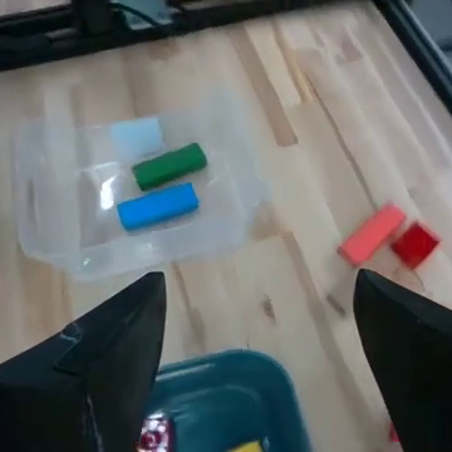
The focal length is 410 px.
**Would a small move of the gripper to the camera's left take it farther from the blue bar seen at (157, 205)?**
no

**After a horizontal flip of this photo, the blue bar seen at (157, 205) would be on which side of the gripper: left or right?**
right

